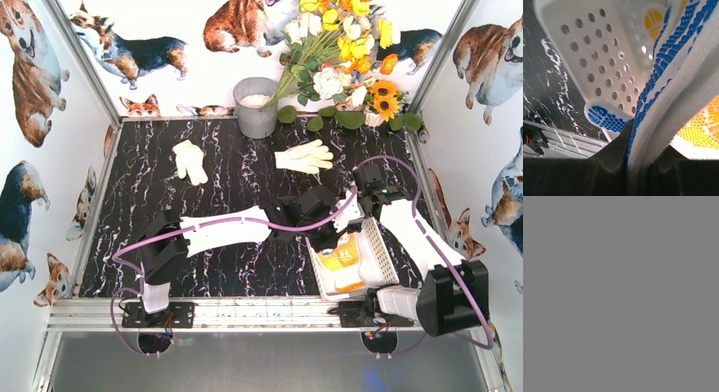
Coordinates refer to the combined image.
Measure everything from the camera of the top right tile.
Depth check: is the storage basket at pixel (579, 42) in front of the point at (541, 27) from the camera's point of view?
yes
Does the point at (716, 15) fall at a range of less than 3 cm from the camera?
no
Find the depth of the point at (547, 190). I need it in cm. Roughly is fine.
3 cm
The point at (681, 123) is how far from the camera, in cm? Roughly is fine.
8 cm
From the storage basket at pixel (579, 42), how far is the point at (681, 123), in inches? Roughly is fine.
5 in
